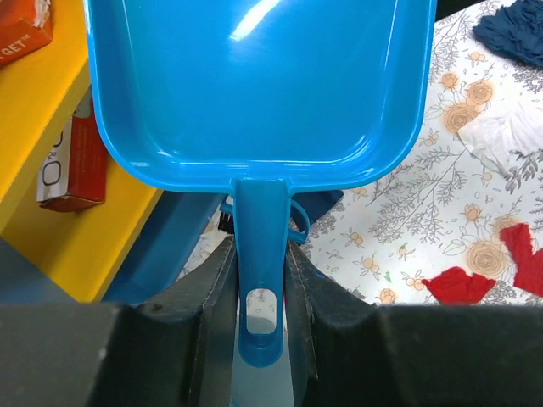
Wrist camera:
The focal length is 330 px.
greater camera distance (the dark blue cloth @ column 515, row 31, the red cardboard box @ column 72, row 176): the dark blue cloth
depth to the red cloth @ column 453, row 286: 37.4 centimetres
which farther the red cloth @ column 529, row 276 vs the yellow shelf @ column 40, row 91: the red cloth
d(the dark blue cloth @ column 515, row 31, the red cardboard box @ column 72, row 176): 53.9 centimetres
